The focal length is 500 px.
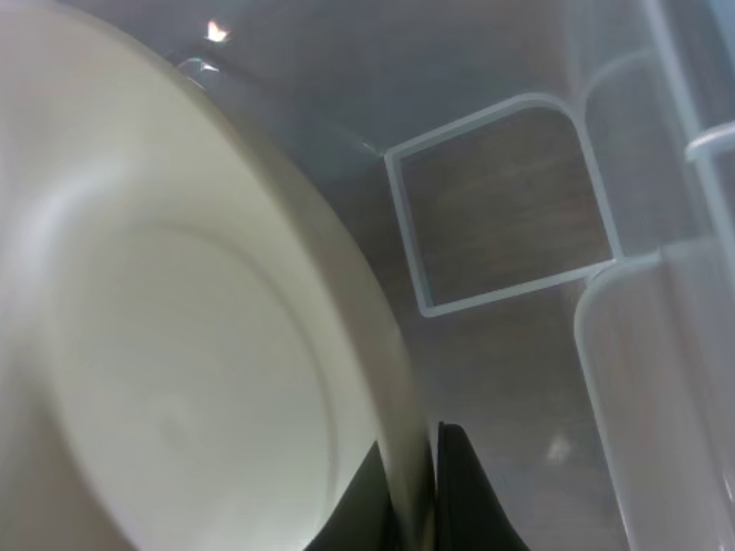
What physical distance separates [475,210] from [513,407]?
7.6cm

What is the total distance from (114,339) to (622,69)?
0.638 feet

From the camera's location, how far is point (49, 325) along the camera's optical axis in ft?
0.563

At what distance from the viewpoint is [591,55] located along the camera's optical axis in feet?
0.570

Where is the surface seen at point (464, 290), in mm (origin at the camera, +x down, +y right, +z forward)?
(6, 38, 192)

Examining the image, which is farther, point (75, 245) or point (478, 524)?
point (75, 245)

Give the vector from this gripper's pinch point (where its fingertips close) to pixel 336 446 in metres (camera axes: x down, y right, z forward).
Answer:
(0.010, -0.015, 0.036)

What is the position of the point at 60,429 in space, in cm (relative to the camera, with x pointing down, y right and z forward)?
(5.2, -10.3, 17.5)

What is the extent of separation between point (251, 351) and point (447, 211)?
97 millimetres

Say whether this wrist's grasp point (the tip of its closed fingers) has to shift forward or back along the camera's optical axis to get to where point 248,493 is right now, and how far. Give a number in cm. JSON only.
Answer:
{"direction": "forward", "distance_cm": 5.2}

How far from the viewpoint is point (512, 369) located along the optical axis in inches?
7.18

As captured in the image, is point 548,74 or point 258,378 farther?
point 548,74

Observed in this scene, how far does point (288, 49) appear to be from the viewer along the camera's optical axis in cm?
24.1

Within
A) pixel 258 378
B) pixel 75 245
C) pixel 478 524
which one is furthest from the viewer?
pixel 75 245

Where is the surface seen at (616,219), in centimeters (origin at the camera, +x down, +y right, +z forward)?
(-2.0, 8.7, 16.7)

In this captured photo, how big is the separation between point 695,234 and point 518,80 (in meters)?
0.085

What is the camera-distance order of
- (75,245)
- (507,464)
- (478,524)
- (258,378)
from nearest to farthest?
(478,524), (258,378), (75,245), (507,464)

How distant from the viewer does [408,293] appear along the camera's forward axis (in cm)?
20.4

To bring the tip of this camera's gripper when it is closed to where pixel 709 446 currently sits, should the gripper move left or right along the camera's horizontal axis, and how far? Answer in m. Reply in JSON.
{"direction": "right", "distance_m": 0.102}

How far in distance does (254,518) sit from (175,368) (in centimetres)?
5.0

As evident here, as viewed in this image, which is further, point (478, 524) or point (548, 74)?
point (548, 74)

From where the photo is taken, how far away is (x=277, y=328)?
13.5cm

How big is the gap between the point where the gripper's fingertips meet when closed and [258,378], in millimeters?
60

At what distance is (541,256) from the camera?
0.586 ft

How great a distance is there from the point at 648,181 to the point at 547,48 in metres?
0.063

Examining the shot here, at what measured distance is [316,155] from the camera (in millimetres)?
229

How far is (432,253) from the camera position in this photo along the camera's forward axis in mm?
199
